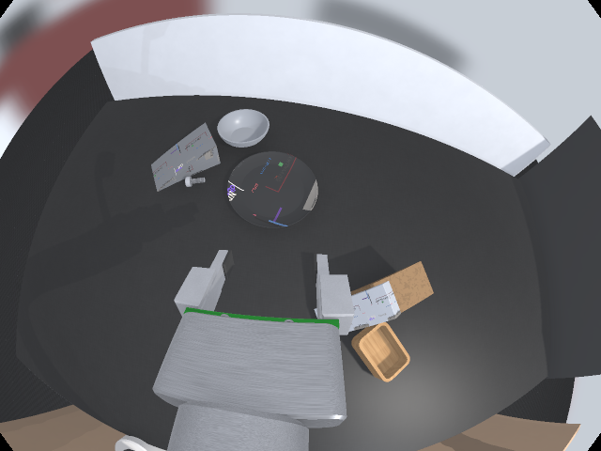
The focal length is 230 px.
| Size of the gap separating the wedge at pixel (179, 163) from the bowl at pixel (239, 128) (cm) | 1.7 |
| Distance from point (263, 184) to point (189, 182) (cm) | 13.9 |
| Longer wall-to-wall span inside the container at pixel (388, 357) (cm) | 8.2 |
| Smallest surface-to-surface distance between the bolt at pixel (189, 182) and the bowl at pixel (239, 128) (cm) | 8.2 |
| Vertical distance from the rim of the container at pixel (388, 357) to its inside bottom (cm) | 2.7 |
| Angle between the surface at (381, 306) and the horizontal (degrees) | 54 |
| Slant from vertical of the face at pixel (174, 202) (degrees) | 90 |
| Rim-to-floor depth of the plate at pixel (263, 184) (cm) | 1.1 |
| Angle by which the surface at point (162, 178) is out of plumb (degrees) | 70 |
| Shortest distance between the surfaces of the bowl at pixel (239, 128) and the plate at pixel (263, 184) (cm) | 2.0 |
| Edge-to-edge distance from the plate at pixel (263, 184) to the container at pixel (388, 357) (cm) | 21.0 |
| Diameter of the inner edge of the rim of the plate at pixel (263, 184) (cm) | 16.1 |
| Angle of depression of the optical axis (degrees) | 65 |
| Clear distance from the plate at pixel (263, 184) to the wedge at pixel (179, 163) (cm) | 4.0 |
